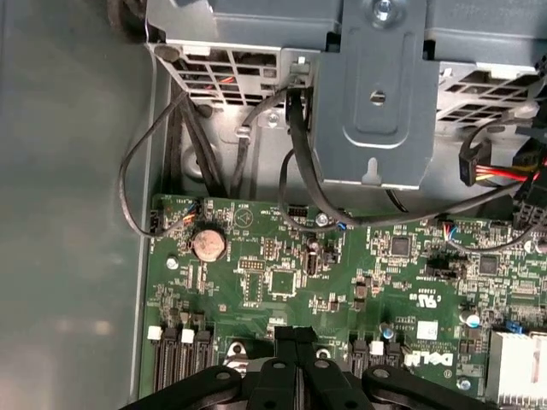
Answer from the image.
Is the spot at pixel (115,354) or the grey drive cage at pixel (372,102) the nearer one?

grey drive cage at pixel (372,102)

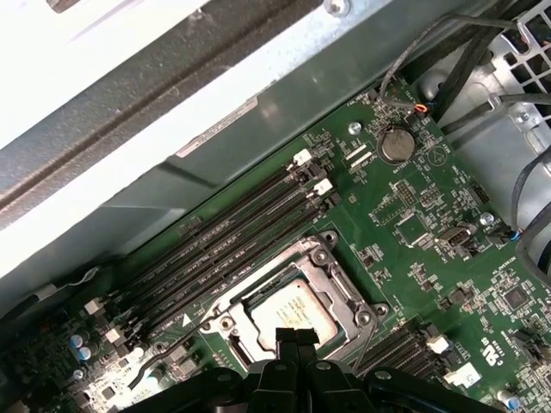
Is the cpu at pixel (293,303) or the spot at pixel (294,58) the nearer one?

spot at pixel (294,58)

